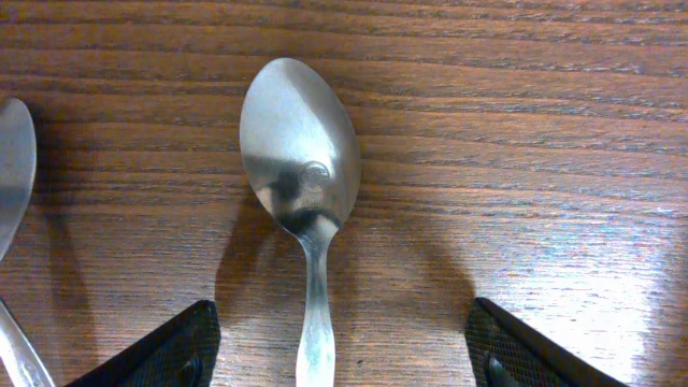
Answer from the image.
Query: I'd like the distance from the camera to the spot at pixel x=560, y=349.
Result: 2.5 in
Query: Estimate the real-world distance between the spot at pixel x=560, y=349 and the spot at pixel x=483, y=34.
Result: 2.7 in
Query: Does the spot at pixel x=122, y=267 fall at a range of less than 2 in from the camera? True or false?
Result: false
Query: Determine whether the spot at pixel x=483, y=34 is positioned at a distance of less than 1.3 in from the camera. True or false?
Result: false
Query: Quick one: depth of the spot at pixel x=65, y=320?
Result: 4.0 in
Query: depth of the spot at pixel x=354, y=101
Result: 3.4 in
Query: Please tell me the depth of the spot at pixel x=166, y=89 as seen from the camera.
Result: 3.4 in
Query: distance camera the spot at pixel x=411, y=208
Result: 3.6 in
